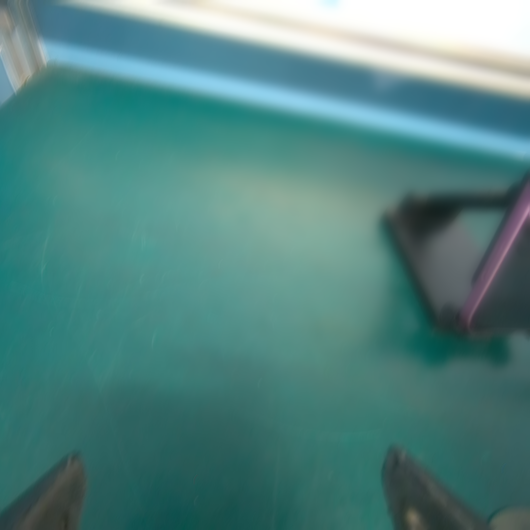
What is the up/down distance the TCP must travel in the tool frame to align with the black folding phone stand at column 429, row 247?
up by 0.4 inches
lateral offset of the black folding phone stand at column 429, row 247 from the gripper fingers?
right by 6.4 inches
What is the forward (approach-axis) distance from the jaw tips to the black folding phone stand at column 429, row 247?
approx. 6.5 inches
